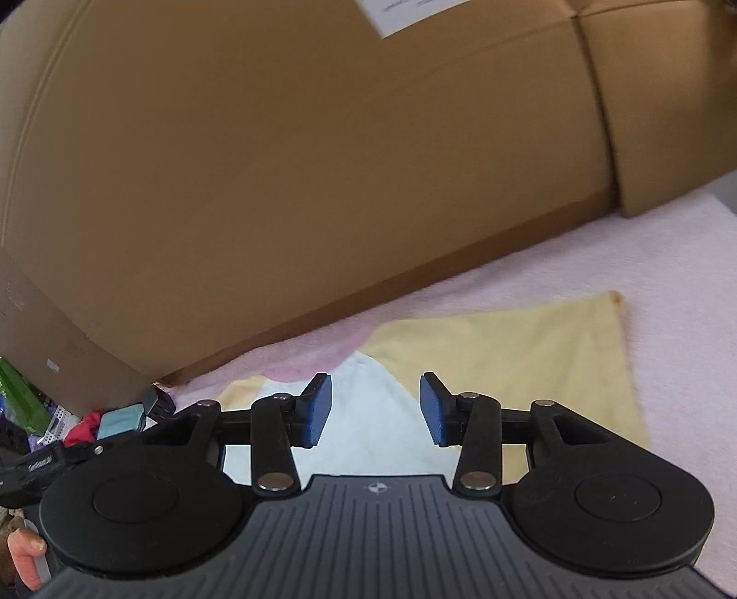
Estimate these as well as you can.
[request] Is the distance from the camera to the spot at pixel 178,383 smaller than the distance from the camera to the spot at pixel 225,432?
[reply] no
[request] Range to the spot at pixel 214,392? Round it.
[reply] ~36 centimeters
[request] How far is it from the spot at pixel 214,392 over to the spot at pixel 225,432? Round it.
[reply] ~32 centimeters
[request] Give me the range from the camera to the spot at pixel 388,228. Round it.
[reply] ~23 centimeters
